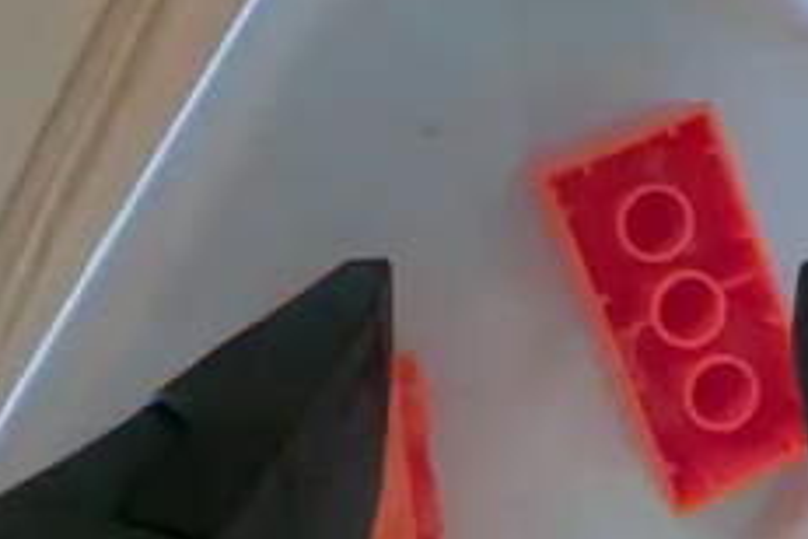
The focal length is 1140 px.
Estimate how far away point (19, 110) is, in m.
0.195
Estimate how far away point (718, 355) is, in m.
0.194
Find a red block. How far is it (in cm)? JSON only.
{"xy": [645, 197], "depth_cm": 19.3}
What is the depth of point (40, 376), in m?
0.198
